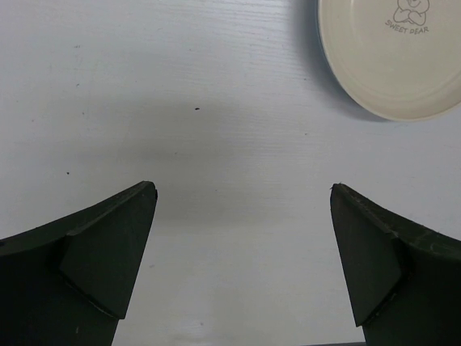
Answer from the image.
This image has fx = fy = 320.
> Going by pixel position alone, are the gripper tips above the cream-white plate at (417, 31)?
no
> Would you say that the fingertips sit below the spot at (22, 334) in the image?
no
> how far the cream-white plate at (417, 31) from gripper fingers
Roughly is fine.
approximately 24 cm
